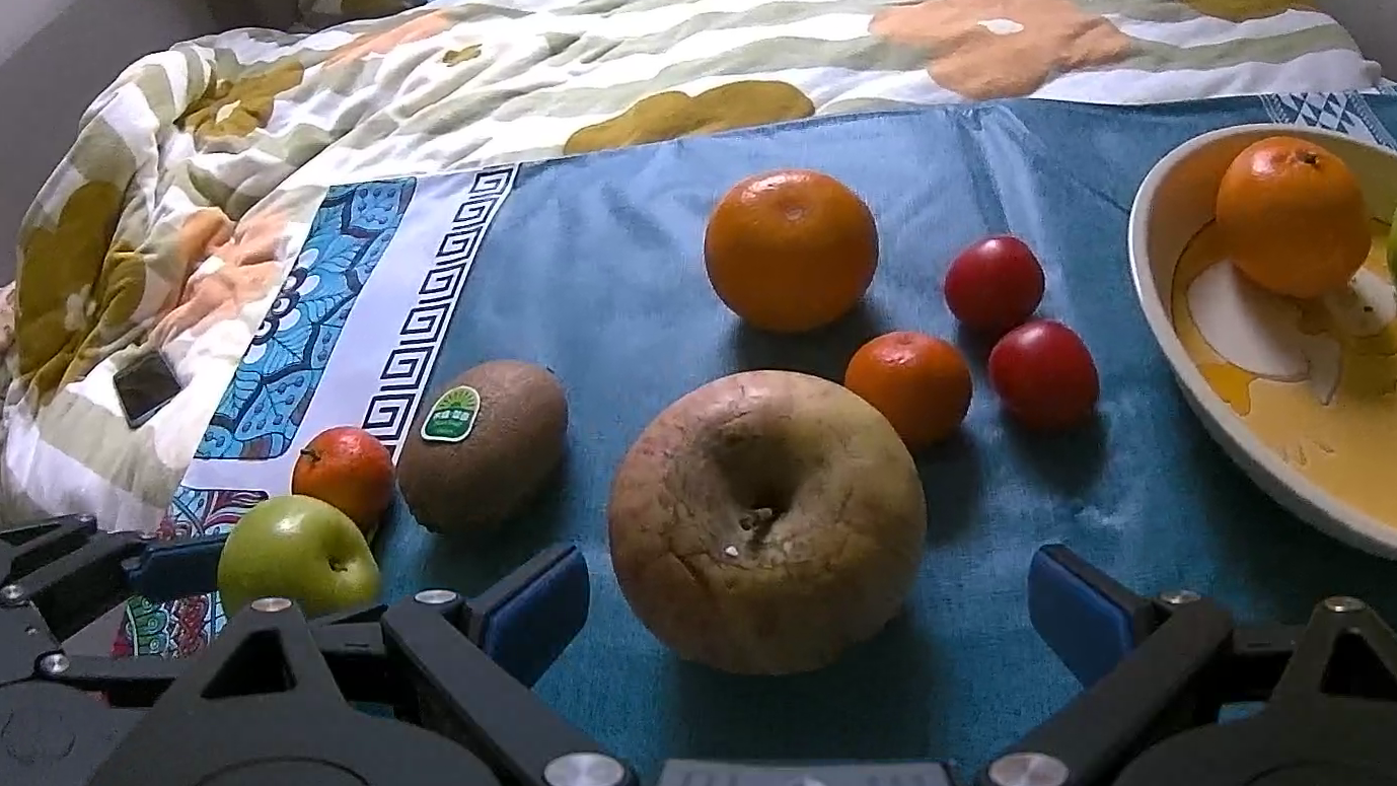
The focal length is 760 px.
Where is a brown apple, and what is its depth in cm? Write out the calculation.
Location: (767, 513)
Endpoints: (608, 522), (925, 522)
Span in pixels = 925 - 608 = 317 px
True span ~ 6.9 cm
Distance from the camera = focal length * true span / span in pixels = 760 * 6.9 / 317 = 16.5 cm
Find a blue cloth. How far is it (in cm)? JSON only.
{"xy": [587, 275], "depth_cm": 29.8}
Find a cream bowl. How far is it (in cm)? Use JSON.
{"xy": [1173, 207], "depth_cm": 24.5}
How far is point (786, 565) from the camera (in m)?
0.148
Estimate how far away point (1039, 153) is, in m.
0.311
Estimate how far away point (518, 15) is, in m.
0.986
